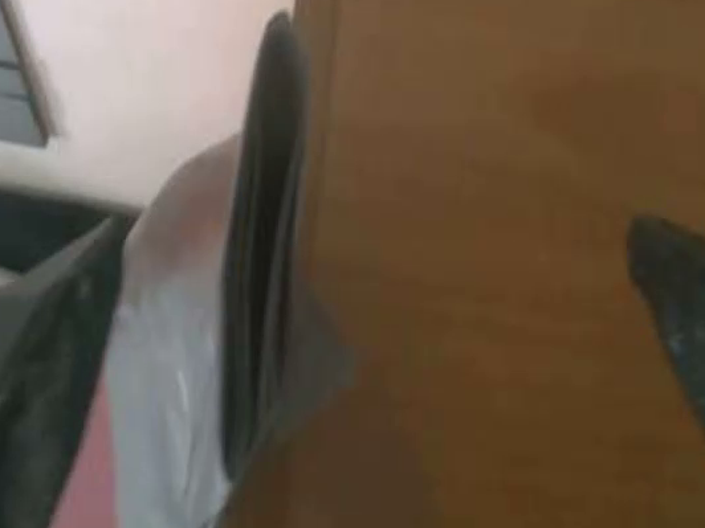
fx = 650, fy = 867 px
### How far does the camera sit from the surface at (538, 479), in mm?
I'd say 154mm.

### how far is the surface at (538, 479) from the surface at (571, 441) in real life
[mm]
It comes to 12mm.

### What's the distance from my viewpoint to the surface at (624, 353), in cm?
Somewhere near 16.8cm.

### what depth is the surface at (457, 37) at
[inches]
Close to 7.7in.

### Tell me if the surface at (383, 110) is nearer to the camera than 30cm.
Yes

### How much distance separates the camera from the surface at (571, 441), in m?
Looks like 0.159m.

